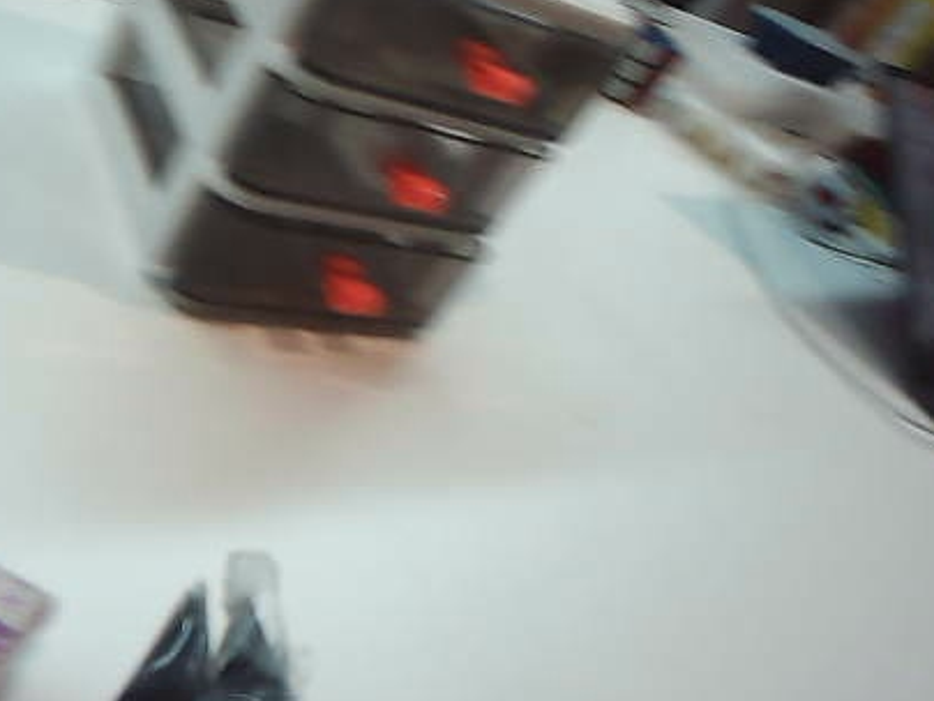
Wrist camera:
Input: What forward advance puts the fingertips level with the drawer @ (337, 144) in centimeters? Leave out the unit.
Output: 26.8
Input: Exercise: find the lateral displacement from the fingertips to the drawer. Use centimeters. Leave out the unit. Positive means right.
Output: 1.2
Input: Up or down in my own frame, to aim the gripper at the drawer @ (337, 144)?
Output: down
